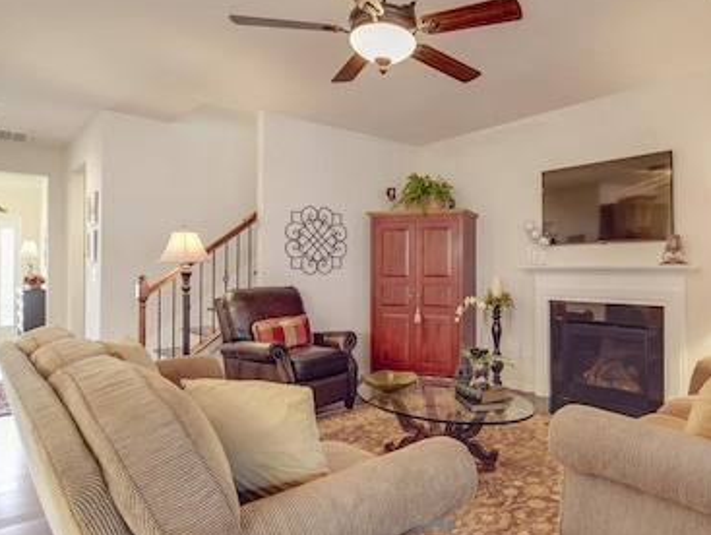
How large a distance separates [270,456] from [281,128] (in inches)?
161

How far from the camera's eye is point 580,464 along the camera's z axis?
1.71 m

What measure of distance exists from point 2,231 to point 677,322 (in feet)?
32.5

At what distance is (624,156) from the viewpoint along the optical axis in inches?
148

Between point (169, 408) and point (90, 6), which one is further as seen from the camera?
point (90, 6)

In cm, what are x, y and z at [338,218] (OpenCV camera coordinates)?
(-13, -54, 550)

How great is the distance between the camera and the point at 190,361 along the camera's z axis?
2.97m

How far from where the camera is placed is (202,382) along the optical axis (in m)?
1.66

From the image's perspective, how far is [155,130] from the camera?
18.4ft

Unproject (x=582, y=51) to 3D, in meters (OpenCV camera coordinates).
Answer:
(1.52, -1.45, 3.07)

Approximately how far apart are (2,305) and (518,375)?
27.6ft

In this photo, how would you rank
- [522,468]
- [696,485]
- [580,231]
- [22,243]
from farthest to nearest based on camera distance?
[22,243], [580,231], [522,468], [696,485]

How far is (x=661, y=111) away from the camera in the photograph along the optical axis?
3.51m

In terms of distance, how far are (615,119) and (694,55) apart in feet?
2.89

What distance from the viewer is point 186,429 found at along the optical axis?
3.93 ft

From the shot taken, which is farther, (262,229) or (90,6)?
(262,229)

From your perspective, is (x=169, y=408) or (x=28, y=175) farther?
(x=28, y=175)

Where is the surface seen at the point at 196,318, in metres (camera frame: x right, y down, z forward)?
(-1.68, 0.57, 6.03)

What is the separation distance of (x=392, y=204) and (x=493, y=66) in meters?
2.52

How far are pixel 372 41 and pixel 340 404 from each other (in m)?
3.21

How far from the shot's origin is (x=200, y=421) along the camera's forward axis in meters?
1.26

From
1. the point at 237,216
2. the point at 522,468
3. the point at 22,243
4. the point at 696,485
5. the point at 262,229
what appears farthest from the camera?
the point at 22,243

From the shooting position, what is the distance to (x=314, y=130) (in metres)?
5.29
